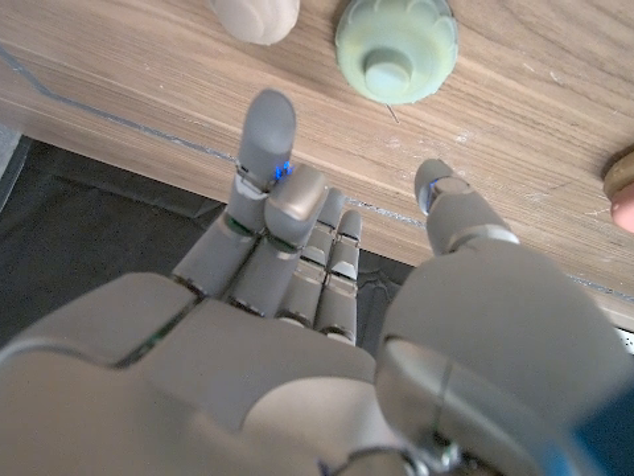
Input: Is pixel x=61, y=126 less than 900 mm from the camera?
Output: yes
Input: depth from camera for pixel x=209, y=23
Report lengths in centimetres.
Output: 19.3 cm
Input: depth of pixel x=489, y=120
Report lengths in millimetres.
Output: 203 mm
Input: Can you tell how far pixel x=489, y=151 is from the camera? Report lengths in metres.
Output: 0.232 m
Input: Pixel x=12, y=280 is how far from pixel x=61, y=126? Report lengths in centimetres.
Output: 30.7 cm
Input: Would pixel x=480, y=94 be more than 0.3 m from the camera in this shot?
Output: no
